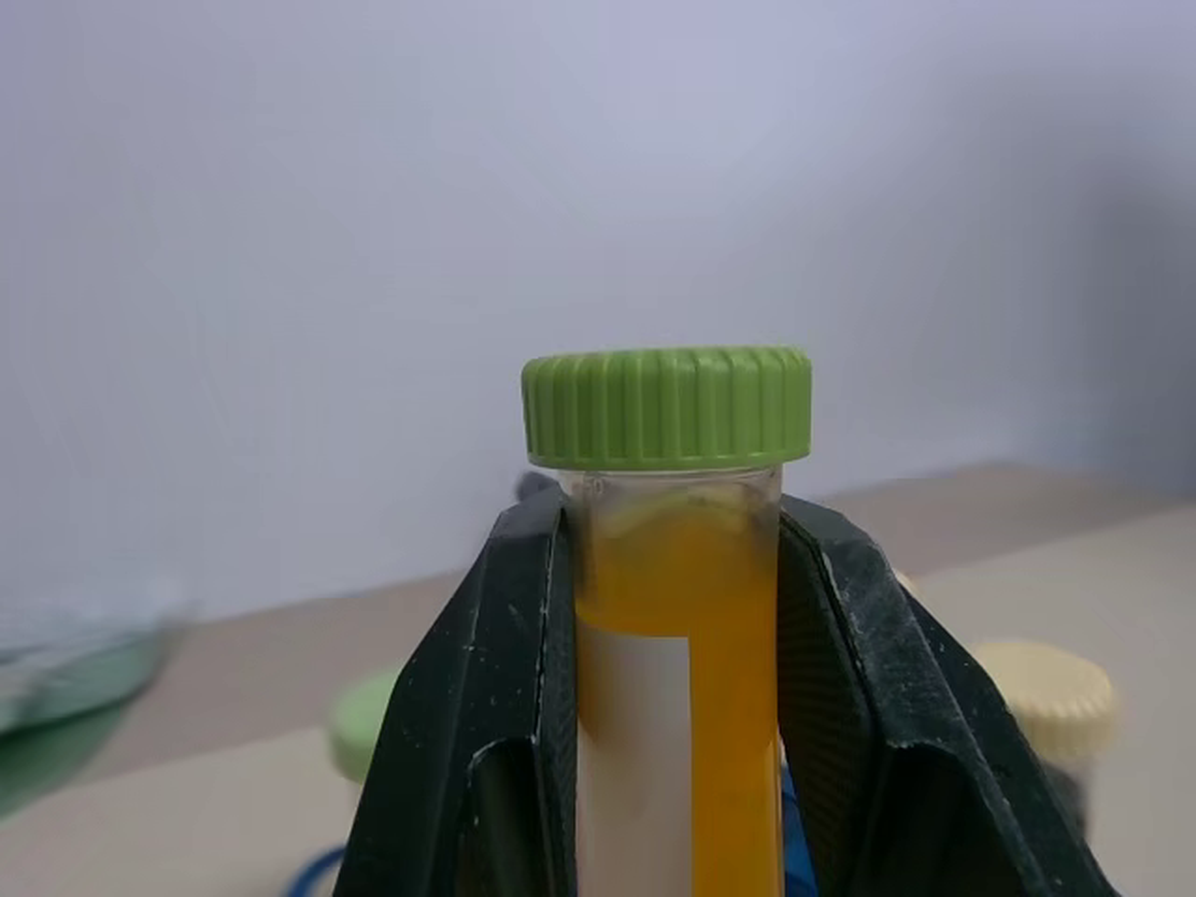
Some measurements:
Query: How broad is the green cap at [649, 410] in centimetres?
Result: 1.2 cm
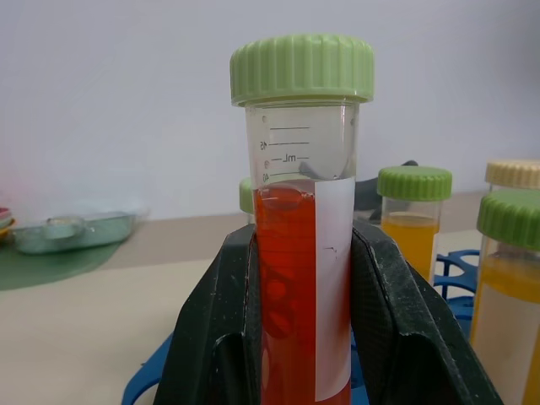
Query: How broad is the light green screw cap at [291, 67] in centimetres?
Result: 1.2 cm
